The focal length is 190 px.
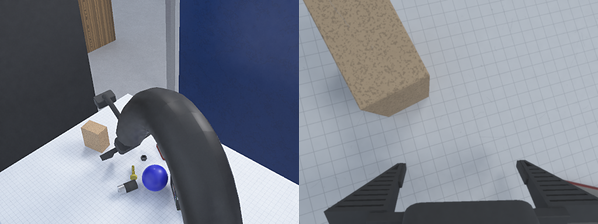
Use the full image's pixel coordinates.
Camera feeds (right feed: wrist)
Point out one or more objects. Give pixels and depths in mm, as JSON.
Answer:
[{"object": "box", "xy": [372, 53], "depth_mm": 102}]

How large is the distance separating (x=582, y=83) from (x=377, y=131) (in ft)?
0.68

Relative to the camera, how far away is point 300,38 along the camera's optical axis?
171mm

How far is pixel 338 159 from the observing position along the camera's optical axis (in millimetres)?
167

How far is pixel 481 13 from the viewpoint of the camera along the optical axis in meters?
0.19

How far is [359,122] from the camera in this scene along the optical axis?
171 millimetres

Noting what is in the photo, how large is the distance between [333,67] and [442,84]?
0.10 metres

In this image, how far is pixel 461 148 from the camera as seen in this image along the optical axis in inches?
7.03

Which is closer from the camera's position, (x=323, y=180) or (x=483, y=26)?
(x=323, y=180)

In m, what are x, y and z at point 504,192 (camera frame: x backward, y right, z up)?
(-0.180, 0.052, -0.075)

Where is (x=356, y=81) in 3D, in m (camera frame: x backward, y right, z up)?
(-0.100, -0.047, 0.016)

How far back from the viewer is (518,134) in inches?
7.30

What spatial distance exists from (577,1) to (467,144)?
0.620ft

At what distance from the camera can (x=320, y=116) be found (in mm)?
168

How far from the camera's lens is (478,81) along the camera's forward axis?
0.607 ft
